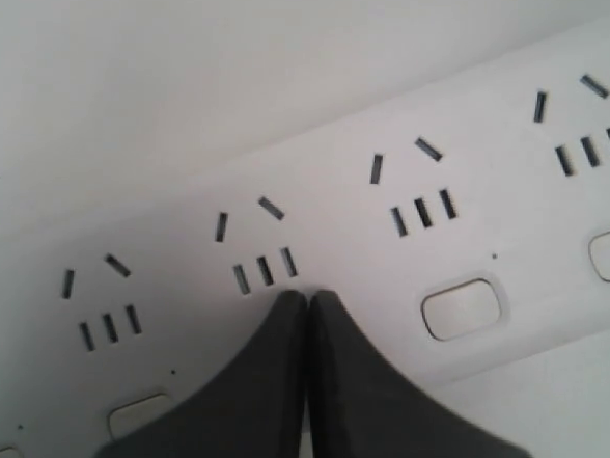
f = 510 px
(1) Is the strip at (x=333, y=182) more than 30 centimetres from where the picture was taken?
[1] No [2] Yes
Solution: [1] No
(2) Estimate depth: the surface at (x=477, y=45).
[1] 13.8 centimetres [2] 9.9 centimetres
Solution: [1] 13.8 centimetres
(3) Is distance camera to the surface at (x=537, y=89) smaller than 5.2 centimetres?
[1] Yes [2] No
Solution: [2] No
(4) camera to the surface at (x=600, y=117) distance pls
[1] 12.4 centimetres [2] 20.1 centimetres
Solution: [1] 12.4 centimetres
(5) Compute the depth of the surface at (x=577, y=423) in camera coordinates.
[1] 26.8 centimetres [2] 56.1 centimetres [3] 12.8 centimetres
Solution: [3] 12.8 centimetres
